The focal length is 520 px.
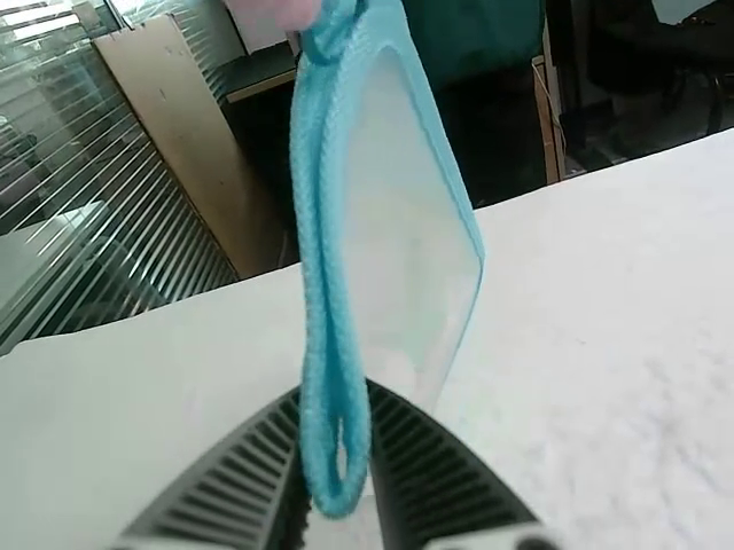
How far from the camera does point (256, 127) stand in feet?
6.425

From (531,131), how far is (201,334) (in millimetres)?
988

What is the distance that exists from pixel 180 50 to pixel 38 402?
129.0 cm

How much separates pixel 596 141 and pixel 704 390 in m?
2.140

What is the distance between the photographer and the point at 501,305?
0.392m

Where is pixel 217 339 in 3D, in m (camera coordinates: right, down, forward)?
(-0.141, 0.060, 0.481)

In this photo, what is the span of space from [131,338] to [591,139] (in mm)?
2125

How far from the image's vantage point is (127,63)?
48.28 inches

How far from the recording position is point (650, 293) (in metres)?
0.354

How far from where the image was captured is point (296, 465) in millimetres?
100

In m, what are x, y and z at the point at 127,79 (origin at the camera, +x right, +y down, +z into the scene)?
(-0.561, -0.456, 1.211)

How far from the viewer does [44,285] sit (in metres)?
0.859

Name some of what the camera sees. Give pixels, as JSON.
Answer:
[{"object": "clear panel", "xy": [401, 229]}]

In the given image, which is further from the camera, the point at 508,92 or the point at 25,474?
the point at 508,92

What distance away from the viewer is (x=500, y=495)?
0.290ft

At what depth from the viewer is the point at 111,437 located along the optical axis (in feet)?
1.366

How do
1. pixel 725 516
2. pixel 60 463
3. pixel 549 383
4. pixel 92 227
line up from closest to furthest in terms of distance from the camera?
pixel 725 516 < pixel 549 383 < pixel 60 463 < pixel 92 227

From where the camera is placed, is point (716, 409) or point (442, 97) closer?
point (716, 409)
